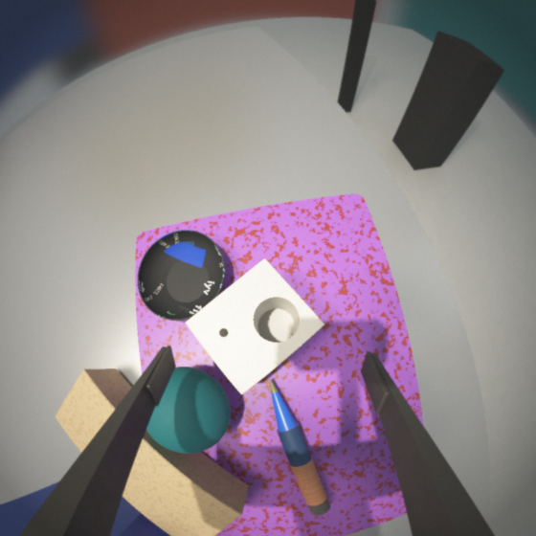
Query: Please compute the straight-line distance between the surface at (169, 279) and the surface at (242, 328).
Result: roughly 4 in
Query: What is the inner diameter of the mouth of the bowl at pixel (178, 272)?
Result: roughly 3 in
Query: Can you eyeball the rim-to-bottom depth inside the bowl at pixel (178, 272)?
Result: roughly 1 in
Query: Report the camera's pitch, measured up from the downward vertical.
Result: roughly 19°
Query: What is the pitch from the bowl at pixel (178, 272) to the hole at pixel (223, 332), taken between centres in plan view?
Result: roughly 3 in
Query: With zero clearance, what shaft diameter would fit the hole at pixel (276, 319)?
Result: roughly 1 in
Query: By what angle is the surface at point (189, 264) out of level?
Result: roughly 0°
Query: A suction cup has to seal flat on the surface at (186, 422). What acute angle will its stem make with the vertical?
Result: roughly 22°
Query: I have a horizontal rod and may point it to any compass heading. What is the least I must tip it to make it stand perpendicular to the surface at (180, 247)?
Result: roughly 49°
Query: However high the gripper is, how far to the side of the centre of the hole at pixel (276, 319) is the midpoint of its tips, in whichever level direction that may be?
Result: roughly 1 in
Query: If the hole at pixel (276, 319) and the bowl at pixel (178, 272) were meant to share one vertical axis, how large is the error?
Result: roughly 4 in
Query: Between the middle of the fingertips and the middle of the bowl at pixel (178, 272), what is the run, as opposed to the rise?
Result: roughly 4 in
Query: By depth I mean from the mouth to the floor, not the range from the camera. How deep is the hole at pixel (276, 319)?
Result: roughly 2 in
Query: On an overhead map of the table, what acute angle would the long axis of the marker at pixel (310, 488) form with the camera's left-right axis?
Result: roughly 71°
